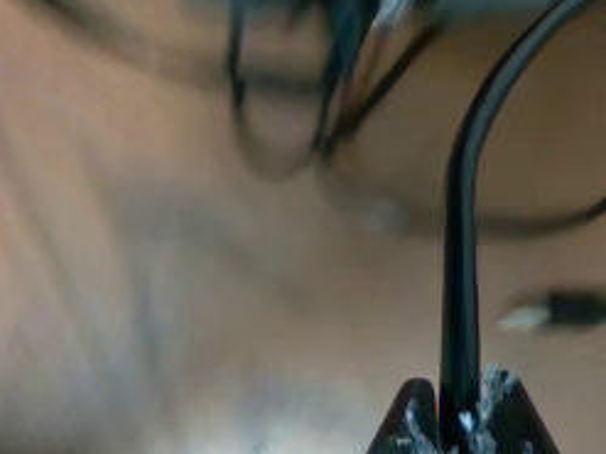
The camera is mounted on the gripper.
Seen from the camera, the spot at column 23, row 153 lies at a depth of 363 millimeters.
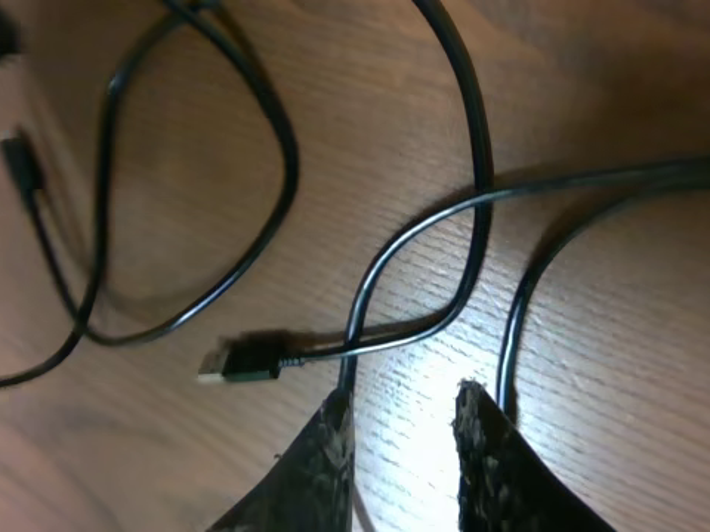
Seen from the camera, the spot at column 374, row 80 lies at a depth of 154 millimeters.
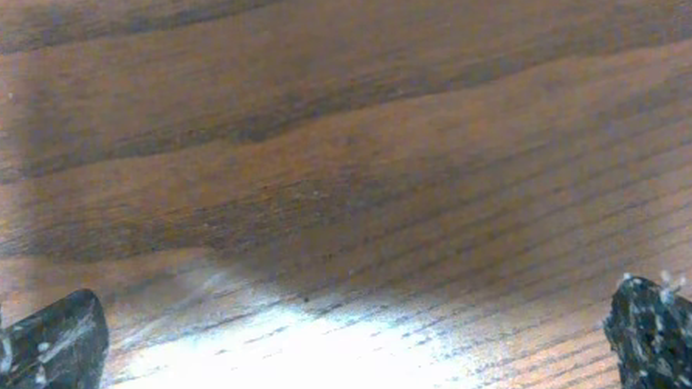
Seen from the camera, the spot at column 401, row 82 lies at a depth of 107 millimeters.
